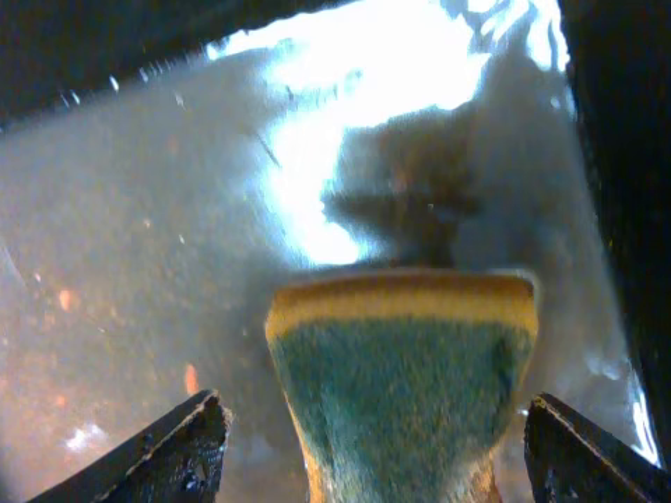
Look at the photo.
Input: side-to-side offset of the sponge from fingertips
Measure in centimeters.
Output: 0.5 cm to the right
